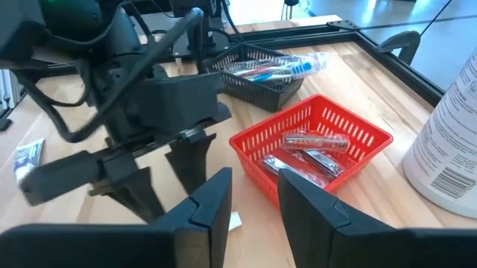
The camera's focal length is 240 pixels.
Q1. gripper to the toothpaste tube seen at (28, 152): go left or go right?
A1. left

Q2. tcp to the toothpaste tube seen at (28, 152) along the approach axis, how far
(in centimeters) A rough figure will do.
A2. 22 cm

